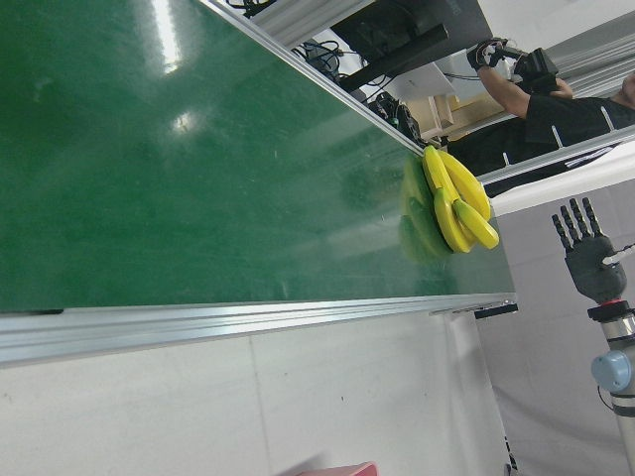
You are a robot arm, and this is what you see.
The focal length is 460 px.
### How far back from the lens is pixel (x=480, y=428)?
The depth is 1349 millimetres.

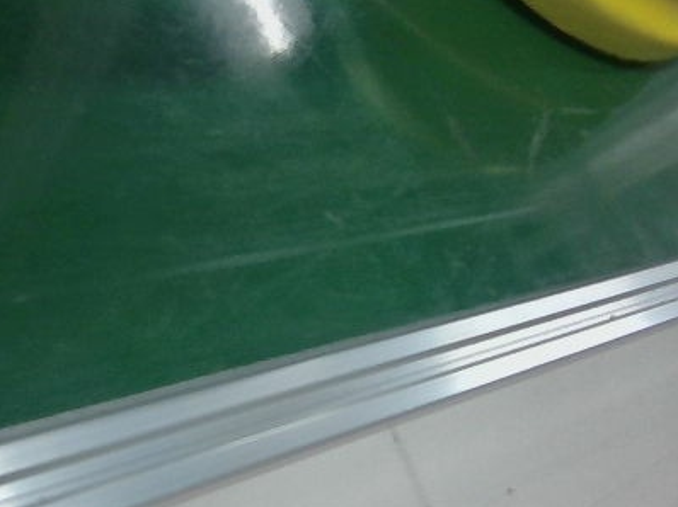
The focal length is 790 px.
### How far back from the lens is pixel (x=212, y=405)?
The depth is 166 millimetres.

